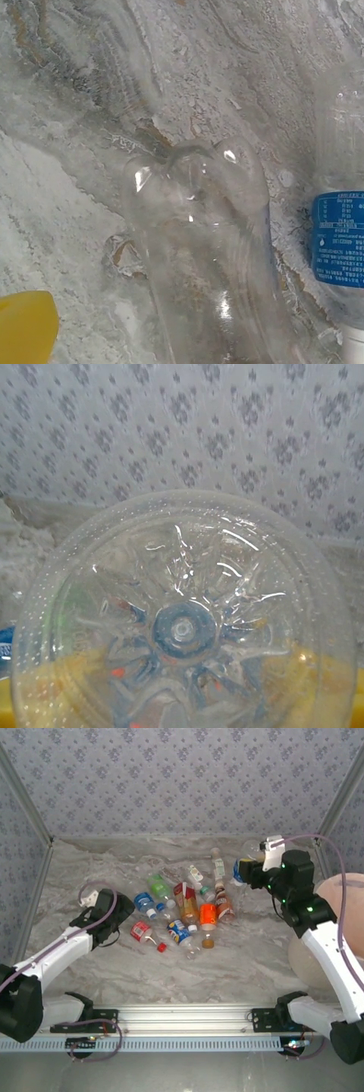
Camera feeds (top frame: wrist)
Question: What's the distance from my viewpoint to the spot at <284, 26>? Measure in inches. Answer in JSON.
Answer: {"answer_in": 8.9}

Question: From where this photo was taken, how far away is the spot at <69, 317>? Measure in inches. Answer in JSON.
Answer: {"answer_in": 6.6}

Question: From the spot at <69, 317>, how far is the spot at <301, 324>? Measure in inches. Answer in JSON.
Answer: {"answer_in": 4.9}

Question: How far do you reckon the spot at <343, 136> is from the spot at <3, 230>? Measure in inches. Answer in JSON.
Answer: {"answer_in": 6.8}

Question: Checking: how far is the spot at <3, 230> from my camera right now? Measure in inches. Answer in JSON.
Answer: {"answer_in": 6.5}

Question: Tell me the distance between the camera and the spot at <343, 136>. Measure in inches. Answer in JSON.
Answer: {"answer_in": 7.4}

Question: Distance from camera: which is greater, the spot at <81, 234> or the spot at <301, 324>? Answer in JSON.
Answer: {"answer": "spot at <301, 324>"}

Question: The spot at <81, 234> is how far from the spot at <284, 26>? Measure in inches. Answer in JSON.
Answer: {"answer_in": 6.9}

